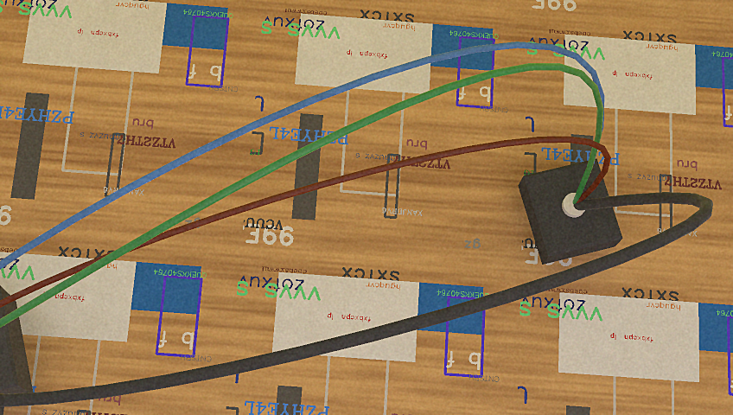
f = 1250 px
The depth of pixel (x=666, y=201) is 30 inches.
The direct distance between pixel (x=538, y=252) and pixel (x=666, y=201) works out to 5 inches.
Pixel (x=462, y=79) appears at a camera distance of 23 inches.
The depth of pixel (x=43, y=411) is 32 inches.
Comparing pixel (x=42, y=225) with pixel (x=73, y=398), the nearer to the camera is pixel (x=73, y=398).
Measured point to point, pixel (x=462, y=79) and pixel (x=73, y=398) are 11 inches apart.
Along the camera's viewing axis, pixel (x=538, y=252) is 34 inches out.
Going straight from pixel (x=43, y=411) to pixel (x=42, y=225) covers 5 inches.
